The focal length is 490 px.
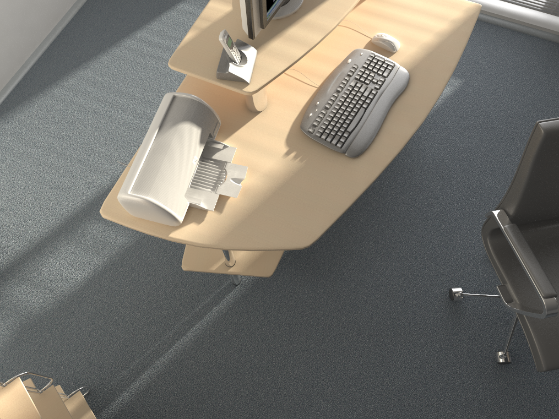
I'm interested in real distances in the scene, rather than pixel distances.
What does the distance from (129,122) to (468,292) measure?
6.45 feet

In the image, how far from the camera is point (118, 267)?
92.5 inches

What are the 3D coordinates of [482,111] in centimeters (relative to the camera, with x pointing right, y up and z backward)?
(112, 54, -270)

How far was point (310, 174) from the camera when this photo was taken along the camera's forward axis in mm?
1714

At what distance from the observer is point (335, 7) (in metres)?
1.83

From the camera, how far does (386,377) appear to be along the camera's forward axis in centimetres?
212

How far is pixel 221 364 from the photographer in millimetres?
2150

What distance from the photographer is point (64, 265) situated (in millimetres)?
2356

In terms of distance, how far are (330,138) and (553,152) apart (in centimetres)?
70

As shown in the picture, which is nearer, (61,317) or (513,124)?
(61,317)

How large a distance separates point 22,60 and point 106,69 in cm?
48

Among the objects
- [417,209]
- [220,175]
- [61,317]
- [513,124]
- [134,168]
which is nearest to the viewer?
[134,168]

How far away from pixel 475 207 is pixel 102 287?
1.86 m

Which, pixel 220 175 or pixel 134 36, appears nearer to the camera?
pixel 220 175

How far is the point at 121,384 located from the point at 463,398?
4.82 feet

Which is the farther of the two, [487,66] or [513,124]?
[487,66]

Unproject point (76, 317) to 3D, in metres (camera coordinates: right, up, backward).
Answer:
(-0.93, -0.50, -2.25)

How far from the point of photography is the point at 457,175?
2534 millimetres

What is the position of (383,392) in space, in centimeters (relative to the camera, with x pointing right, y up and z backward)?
(44, -78, -209)

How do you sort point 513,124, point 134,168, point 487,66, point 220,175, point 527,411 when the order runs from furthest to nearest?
point 487,66, point 513,124, point 527,411, point 220,175, point 134,168

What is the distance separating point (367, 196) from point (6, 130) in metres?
2.00

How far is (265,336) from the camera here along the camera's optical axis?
2199mm

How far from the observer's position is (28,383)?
1763mm
